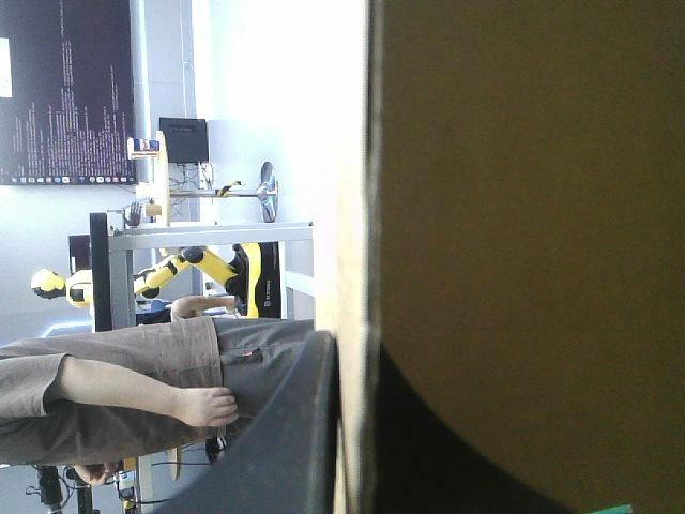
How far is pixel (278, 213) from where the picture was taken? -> Pixel (278, 213) sits about 370.5 centimetres away.
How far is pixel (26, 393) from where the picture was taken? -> Pixel (26, 393) sits about 98.5 centimetres away.
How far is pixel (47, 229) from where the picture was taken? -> Pixel (47, 229) sits about 446.2 centimetres away.
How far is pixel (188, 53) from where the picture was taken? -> Pixel (188, 53) sits about 491.9 centimetres away.
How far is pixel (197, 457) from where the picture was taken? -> Pixel (197, 457) sits about 420.4 centimetres away.
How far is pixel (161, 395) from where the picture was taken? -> Pixel (161, 395) sits about 107.9 centimetres away.
